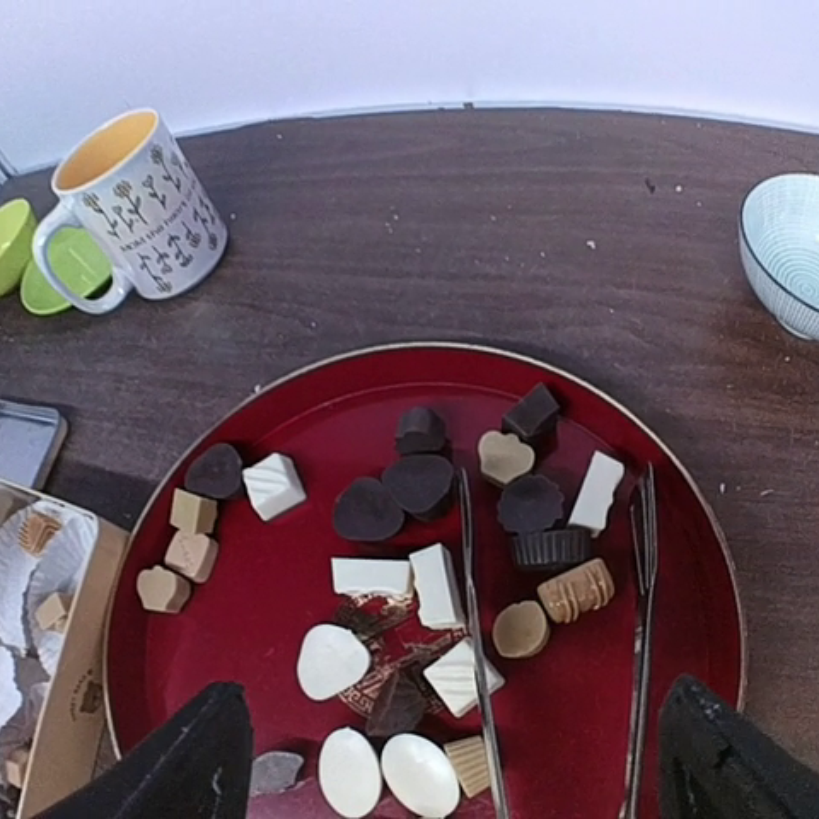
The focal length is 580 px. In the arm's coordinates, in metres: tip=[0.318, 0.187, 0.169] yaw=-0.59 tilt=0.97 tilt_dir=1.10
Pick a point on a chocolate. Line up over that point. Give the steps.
Chocolate: pixel (367, 512)
Going straight down, the gripper lands at: (516, 718)
Gap right in the picture ~ -0.062 m
Gap up in the picture ~ 0.093 m
Picture right, in the arm's axes = (cos(yaw), sin(yaw)) = (cos(-0.59), sin(-0.59)) = (0.831, -0.556)
Picture up, in the arm's axes = (-sin(yaw), cos(yaw)) = (0.556, 0.831)
Move = gap right * picture right + gap up * picture up = -0.062 * (0.831, -0.556) + 0.093 * (0.556, 0.831) = (0.000, 0.112) m
Goal = tip + move = (0.318, 0.187) + (0.000, 0.112) = (0.318, 0.299) m
Length of the move = sqrt(0.000**2 + 0.112**2) = 0.112 m
Already lined up (within 0.02 m)? 0.112 >= 0.02, so no
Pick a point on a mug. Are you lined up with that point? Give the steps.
Mug: pixel (128, 186)
Going straight down, the gripper lands at: (516, 718)
Gap right in the picture ~ -0.206 m
Gap up in the picture ~ 0.275 m
Picture right, in the arm's axes = (cos(yaw), sin(yaw)) = (cos(-0.59), sin(-0.59)) = (0.831, -0.556)
Picture up, in the arm's axes = (-sin(yaw), cos(yaw)) = (0.556, 0.831)
Move = gap right * picture right + gap up * picture up = -0.206 * (0.831, -0.556) + 0.275 * (0.556, 0.831) = (-0.018, 0.343) m
Goal = tip + move = (0.318, 0.187) + (-0.018, 0.343) = (0.300, 0.530) m
Length of the move = sqrt((-0.018)**2 + 0.343**2) = 0.343 m
Lined up (within 0.02 m)? 0.343 >= 0.02, so no
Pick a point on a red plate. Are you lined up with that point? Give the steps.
Red plate: pixel (328, 417)
Going straight down, the gripper lands at: (516, 718)
Gap right in the picture ~ -0.094 m
Gap up in the picture ~ 0.158 m
Picture right, in the arm's axes = (cos(yaw), sin(yaw)) = (cos(-0.59), sin(-0.59)) = (0.831, -0.556)
Picture up, in the arm's axes = (-sin(yaw), cos(yaw)) = (0.556, 0.831)
Move = gap right * picture right + gap up * picture up = -0.094 * (0.831, -0.556) + 0.158 * (0.556, 0.831) = (0.010, 0.184) m
Goal = tip + move = (0.318, 0.187) + (0.010, 0.184) = (0.328, 0.371) m
Length of the move = sqrt(0.010**2 + 0.184**2) = 0.184 m
Lined up (within 0.02 m)? 0.184 >= 0.02, so no
